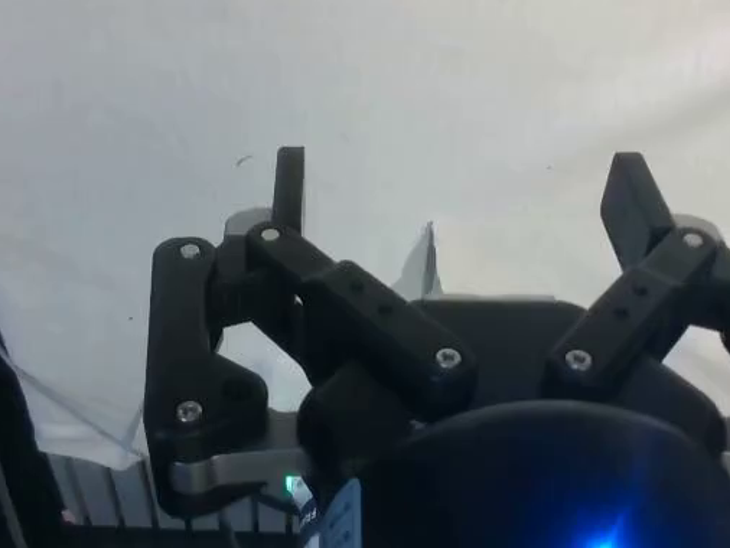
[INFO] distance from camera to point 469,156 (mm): 653
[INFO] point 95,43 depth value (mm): 591
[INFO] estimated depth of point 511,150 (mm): 649
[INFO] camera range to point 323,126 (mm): 635
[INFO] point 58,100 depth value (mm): 624
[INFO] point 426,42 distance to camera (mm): 587
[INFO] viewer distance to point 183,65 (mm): 602
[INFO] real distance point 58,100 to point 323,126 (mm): 189
